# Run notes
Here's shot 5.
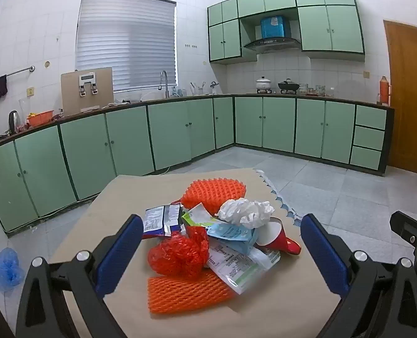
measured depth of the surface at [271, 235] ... 0.29 metres
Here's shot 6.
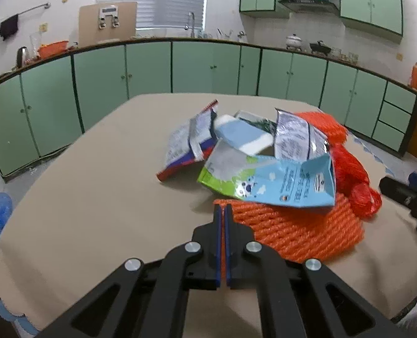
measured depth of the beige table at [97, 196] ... 0.18 metres
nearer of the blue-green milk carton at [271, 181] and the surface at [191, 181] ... The blue-green milk carton at [271, 181]
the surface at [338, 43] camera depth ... 1.68 metres
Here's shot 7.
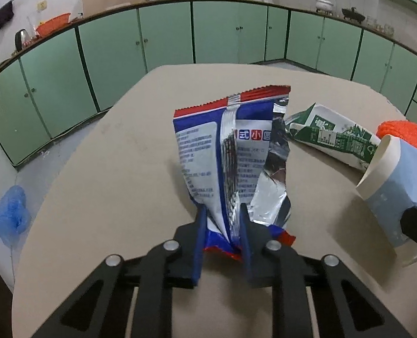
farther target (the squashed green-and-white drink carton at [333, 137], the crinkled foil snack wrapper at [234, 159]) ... The squashed green-and-white drink carton
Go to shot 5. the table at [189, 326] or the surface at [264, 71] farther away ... The surface at [264, 71]
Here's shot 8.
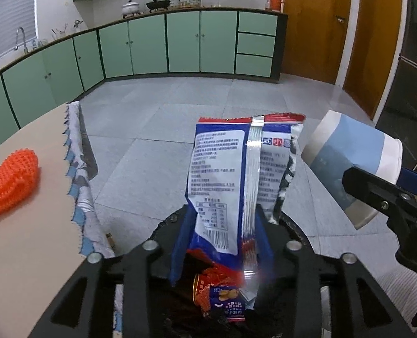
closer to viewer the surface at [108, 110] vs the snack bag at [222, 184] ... The snack bag at [222, 184]
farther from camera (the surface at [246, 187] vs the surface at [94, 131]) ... The surface at [94, 131]
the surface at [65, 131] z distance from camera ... 0.24 metres
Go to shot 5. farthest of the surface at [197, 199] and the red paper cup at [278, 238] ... The surface at [197, 199]
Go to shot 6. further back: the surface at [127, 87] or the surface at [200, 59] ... The surface at [200, 59]
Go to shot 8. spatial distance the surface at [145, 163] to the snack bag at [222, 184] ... 0.89 metres
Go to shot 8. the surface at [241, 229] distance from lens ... 0.10 metres
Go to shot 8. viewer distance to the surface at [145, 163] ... 0.94 metres
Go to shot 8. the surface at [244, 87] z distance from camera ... 1.65 metres
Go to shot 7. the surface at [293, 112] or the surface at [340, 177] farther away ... The surface at [293, 112]
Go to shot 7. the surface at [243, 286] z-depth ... 0.10 metres
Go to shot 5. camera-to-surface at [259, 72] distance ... 2.70 metres
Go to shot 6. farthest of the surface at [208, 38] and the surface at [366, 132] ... The surface at [208, 38]
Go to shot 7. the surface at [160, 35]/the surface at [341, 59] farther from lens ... The surface at [341, 59]
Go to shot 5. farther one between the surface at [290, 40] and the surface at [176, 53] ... The surface at [176, 53]
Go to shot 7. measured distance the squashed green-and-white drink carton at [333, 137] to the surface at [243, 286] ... 0.15 metres
